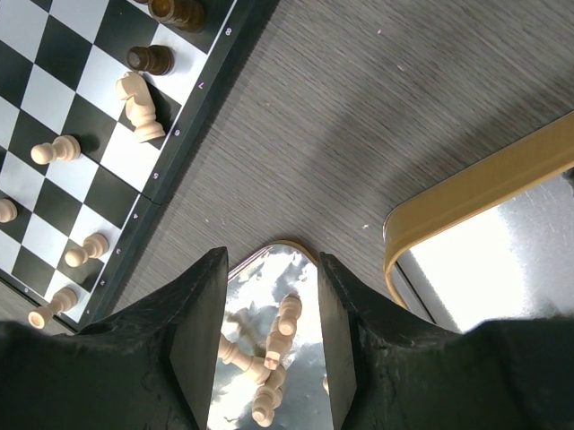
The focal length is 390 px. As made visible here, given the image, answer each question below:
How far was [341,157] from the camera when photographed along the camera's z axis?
8.95 inches

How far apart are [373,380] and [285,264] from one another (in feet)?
0.636

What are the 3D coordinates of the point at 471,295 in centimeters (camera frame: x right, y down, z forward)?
(11.1, 4.9, 23.6)

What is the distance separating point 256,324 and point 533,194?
0.189 m

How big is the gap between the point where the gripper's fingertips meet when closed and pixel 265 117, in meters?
0.110

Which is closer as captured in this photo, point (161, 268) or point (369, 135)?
point (369, 135)

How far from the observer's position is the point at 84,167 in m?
0.247

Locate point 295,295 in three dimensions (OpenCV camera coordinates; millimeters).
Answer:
(5, 54, 260)

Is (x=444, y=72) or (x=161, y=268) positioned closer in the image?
(x=444, y=72)

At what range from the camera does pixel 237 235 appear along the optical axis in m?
0.258

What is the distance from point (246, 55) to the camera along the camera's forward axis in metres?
0.218

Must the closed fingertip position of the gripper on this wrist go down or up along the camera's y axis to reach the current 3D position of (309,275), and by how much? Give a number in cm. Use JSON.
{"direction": "down", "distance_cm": 2.2}

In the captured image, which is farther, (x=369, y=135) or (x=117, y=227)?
(x=117, y=227)

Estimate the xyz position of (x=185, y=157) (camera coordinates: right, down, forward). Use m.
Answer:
(-0.062, -0.035, 0.234)

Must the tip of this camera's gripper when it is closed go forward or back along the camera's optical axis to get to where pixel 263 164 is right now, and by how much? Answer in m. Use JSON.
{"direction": "forward", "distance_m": 0.089}

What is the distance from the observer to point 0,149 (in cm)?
25.7

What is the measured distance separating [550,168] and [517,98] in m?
0.060

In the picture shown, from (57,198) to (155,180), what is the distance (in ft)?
0.254

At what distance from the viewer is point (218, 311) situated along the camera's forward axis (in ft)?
0.419

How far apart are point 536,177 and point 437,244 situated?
8.0 centimetres

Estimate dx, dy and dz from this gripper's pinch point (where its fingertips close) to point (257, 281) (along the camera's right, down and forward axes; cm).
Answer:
(-1.3, 2.8, 11.4)

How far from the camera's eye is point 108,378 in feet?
0.163

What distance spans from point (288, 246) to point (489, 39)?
156mm

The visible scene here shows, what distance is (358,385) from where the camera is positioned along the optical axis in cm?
7.2

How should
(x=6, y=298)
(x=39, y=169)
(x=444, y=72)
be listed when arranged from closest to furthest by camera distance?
1. (x=444, y=72)
2. (x=39, y=169)
3. (x=6, y=298)

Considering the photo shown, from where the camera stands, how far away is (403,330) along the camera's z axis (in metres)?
0.074

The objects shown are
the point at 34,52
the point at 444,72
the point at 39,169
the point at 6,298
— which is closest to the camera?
the point at 444,72
